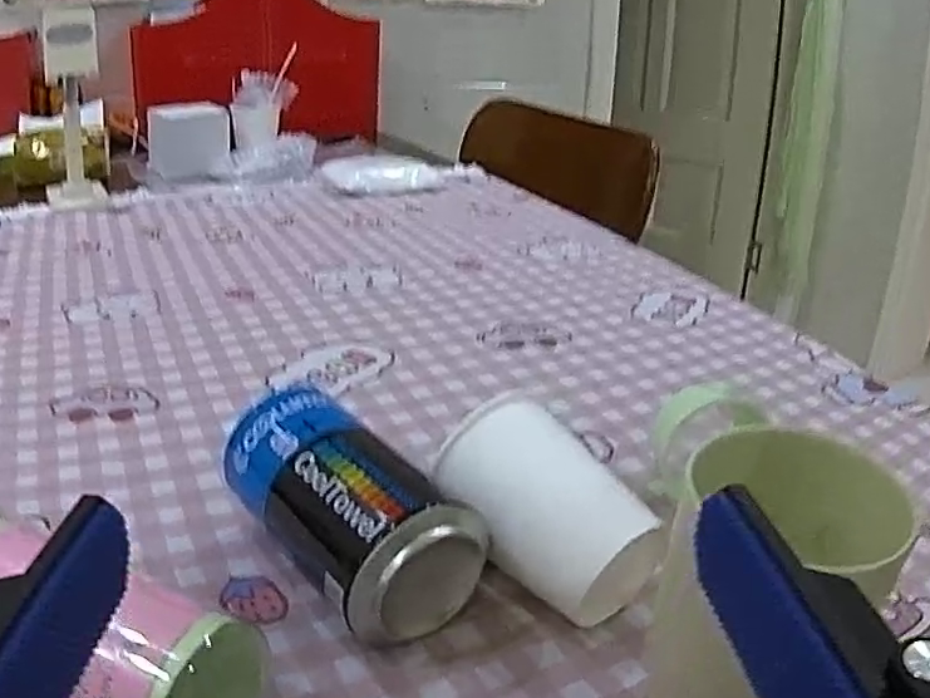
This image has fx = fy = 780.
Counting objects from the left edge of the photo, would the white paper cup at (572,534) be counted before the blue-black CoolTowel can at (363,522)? no
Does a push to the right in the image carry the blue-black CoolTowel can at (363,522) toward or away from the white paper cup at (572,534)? toward
